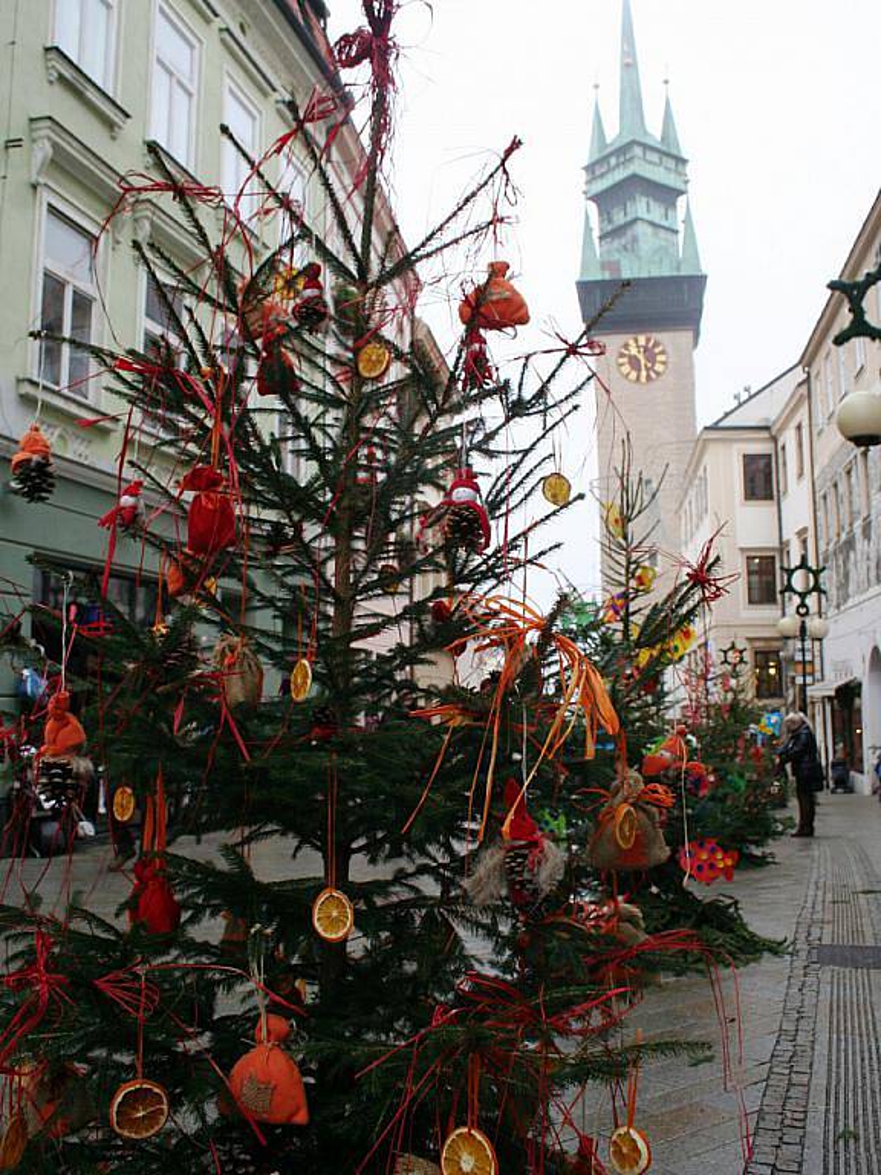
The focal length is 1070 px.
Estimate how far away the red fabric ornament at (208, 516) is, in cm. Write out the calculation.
Edge pixels: (202, 464), (212, 556)
Real size: about 21.5 cm
Apparent size = sqrt((212 - 202)^2 + (556 - 464)^2) = 93 px
Depth = focal length * real size / apparent size = 1070 * 21.5 / 93 = 247.4 cm
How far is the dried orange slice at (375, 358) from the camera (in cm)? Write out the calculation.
Edge pixels: (373, 340), (373, 381)
Real size: about 11.2 cm
Apparent size = 381 - 340 = 41 px
Depth = focal length * real size / apparent size = 1070 * 11.2 / 41 = 292.3 cm
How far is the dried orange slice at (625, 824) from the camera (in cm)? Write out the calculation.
Edge pixels: (626, 803), (625, 851)
Real size: about 12.0 cm
Apparent size = sqrt((626 - 625)^2 + (851 - 803)^2) = 48 px
Depth = focal length * real size / apparent size = 1070 * 12.0 / 48 = 267.5 cm
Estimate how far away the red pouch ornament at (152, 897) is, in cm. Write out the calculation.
Edge pixels: (159, 859), (152, 935)
Real size: about 18.3 cm
Apparent size = sqrt((159 - 152)^2 + (935 - 859)^2) = 76 px
Depth = focal length * real size / apparent size = 1070 * 18.3 / 76 = 257.6 cm
